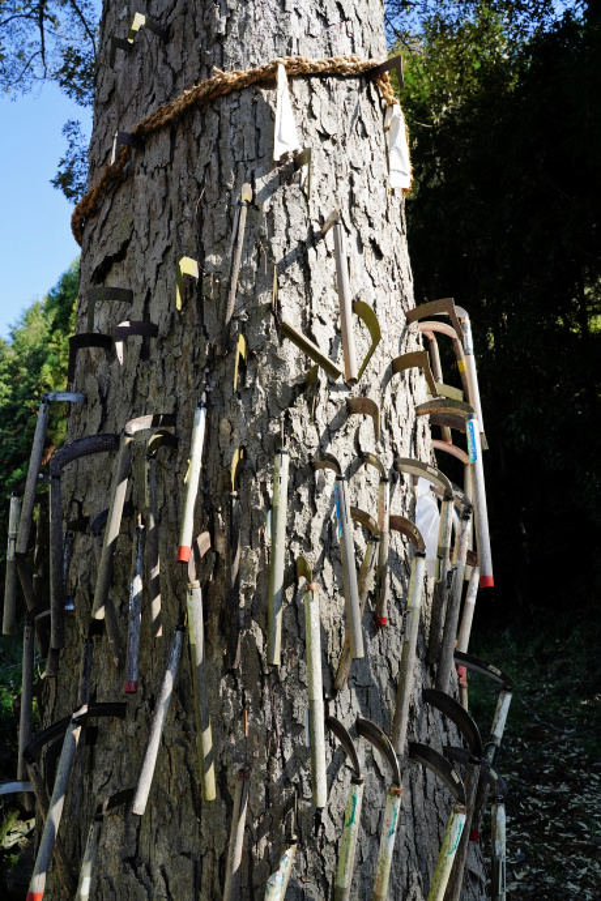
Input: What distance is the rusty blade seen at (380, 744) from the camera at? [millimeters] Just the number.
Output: 2032
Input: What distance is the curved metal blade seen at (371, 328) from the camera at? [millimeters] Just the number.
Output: 2217
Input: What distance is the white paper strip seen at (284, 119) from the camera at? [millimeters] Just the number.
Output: 2200
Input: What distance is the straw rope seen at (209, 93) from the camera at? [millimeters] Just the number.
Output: 2260
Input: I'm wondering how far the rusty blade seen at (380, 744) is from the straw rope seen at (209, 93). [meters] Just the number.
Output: 1.284
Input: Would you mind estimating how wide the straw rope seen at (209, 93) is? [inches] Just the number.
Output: 1.4
